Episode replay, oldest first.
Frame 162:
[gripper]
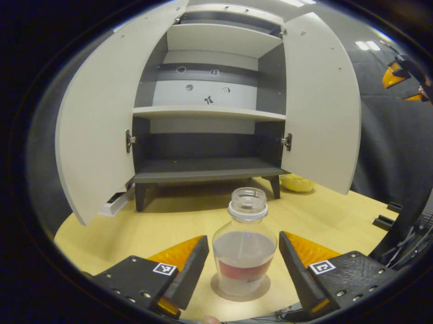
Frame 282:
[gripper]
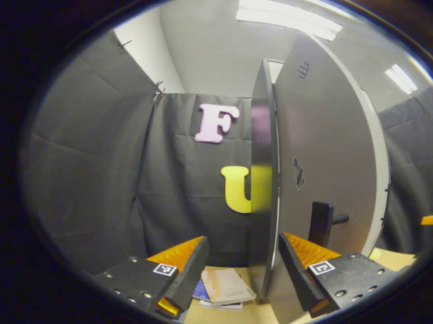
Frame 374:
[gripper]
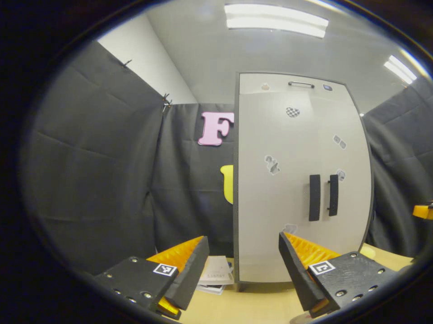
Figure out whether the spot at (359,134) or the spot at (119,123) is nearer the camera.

spot at (359,134)

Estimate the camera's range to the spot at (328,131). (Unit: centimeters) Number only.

39.7

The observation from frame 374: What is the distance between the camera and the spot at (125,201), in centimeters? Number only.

70.5

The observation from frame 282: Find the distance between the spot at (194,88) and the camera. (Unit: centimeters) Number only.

217.7

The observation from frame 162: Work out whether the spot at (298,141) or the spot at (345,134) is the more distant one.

spot at (298,141)

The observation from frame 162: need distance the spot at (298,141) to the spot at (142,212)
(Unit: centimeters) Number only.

54.8

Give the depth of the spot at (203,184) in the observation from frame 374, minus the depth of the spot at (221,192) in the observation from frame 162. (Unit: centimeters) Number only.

43.6

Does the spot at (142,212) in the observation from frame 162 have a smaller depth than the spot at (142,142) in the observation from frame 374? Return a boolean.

True

